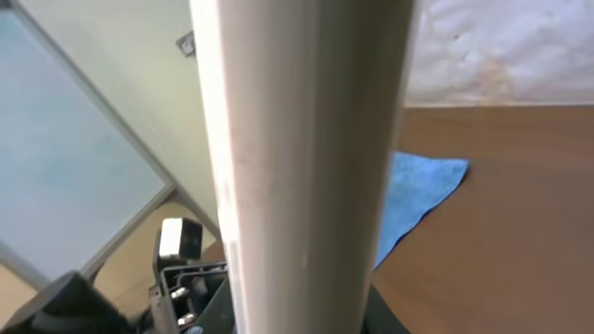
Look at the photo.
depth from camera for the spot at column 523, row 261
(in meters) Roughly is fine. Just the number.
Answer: 0.3
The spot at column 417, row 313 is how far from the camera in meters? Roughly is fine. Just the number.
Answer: 0.4
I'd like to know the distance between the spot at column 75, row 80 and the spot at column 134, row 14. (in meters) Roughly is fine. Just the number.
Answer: 0.4
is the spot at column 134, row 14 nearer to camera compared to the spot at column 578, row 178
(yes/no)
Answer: no
